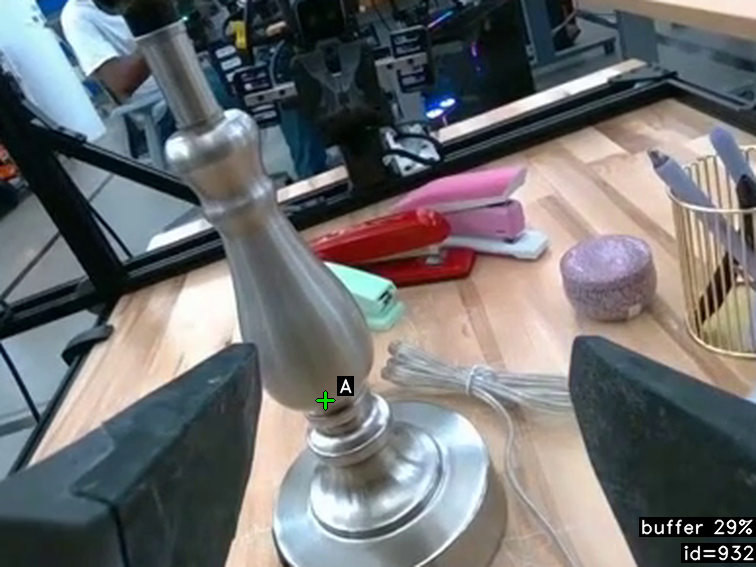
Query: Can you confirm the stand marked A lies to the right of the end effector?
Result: Nope
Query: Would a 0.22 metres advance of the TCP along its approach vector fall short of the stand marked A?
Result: Nope
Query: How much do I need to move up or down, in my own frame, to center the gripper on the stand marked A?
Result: Down: 0.106 metres
